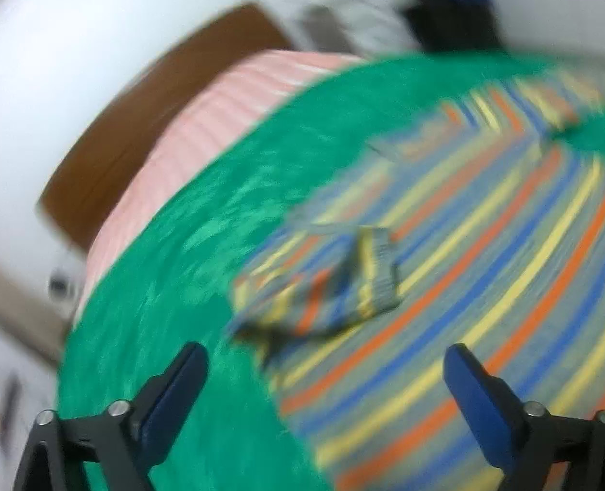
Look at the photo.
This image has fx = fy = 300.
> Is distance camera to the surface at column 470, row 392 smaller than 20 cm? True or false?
True.
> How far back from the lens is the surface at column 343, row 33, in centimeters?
133.6 cm.
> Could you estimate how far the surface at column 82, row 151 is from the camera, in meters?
1.383 m.
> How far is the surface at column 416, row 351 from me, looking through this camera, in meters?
0.185 m.
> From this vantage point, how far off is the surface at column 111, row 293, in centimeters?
72.8 cm.
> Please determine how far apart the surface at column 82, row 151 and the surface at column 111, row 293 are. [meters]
1.252 m.
